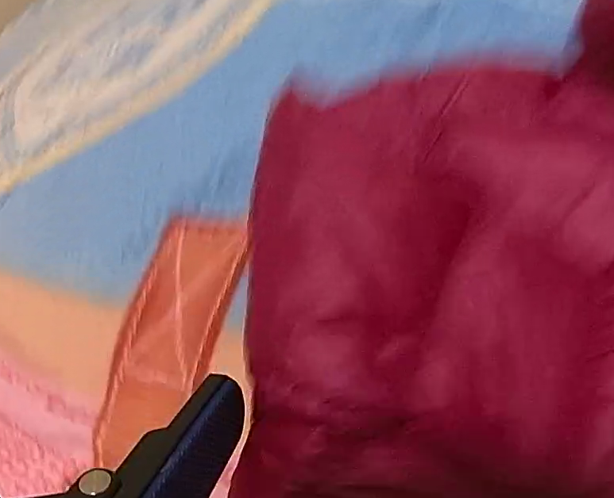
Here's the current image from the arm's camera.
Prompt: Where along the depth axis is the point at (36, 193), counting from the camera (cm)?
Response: 26.4 cm

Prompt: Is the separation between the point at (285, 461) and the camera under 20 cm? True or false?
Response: true

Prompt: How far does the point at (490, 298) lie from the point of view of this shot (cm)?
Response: 10.8 cm

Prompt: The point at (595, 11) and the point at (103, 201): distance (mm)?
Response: 238 mm

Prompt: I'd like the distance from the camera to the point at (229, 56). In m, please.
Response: 0.284 m

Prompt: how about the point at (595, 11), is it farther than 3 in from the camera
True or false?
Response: true

